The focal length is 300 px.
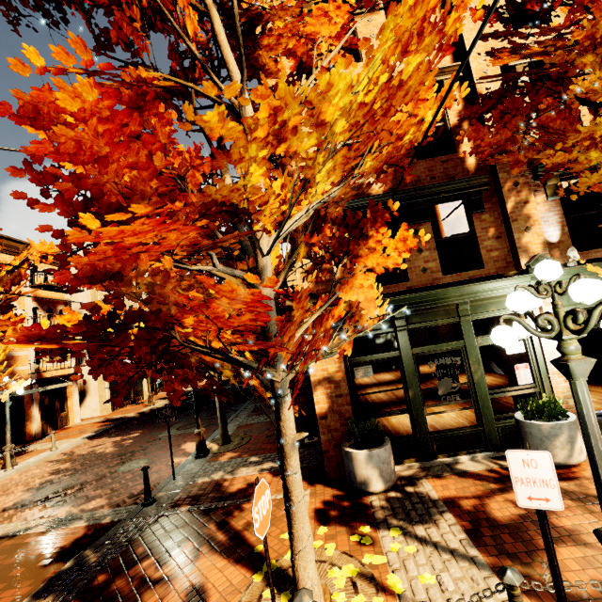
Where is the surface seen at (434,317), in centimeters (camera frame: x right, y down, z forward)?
(319, 39, 721)

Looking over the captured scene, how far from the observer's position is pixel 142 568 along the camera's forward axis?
16.7 feet

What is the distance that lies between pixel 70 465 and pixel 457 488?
1374 cm

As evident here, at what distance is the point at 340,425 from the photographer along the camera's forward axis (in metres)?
6.93

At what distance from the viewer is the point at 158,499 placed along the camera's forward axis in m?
7.29

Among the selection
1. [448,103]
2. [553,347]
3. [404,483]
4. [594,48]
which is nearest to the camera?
[448,103]

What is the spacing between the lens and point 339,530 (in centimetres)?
514

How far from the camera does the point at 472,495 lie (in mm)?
5488

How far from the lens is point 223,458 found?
9.40 metres

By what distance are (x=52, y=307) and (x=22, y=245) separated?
418cm

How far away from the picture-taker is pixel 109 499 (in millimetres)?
8141

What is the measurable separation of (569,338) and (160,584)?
6.52 m

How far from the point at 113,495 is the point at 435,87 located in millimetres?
11272

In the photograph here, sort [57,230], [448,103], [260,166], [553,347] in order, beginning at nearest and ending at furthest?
1. [57,230]
2. [260,166]
3. [448,103]
4. [553,347]

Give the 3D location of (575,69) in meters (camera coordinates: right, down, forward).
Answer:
(3.84, -3.24, 4.21)

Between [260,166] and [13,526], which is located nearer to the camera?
[260,166]

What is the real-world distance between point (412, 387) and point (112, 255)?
22.7 feet

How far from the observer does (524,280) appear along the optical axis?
6.87 m

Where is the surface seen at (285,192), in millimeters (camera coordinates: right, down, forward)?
(-224, -1568, 4344)

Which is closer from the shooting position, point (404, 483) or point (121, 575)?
point (121, 575)

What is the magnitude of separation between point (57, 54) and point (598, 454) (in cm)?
509

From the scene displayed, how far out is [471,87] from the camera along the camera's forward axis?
765 cm

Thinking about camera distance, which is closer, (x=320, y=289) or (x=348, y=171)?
(x=348, y=171)
